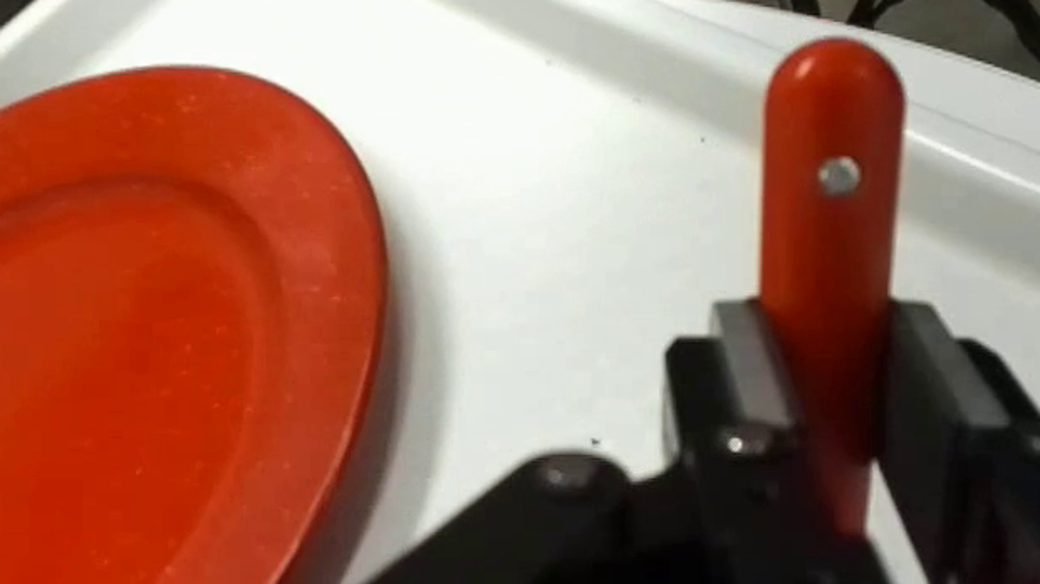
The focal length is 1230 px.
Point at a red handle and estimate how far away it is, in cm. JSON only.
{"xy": [834, 101], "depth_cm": 14.5}
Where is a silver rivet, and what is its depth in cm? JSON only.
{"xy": [841, 172], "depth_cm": 14.9}
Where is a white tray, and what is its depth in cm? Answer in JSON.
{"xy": [544, 104], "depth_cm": 36.3}
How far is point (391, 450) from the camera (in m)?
0.31
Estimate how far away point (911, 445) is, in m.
0.15
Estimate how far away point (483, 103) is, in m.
0.37
